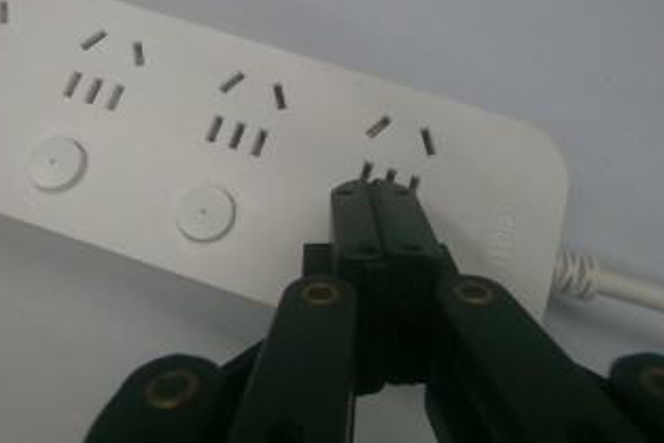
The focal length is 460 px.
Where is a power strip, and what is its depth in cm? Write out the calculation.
Pixel: (149, 134)
Opposite edges: (173, 270), (241, 41)
Apparent span = √((241 − 173)² + (270 − 41)²) = 239 px
Actual span ≈ 6.5 cm
Distance from the camera = focal length × actual span ÷ apparent span = 460 × 6.5 ÷ 239 = 12.5 cm
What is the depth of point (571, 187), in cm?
15.5
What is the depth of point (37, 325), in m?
0.14
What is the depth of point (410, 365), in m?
0.08
